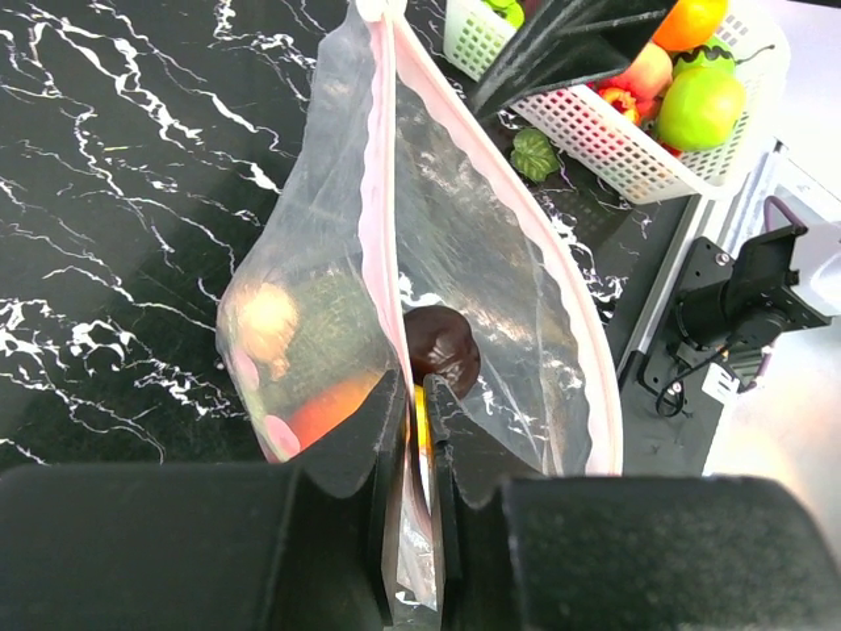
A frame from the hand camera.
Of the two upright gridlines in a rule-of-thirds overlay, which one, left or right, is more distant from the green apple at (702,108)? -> left
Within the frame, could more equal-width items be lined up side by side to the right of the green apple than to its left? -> no
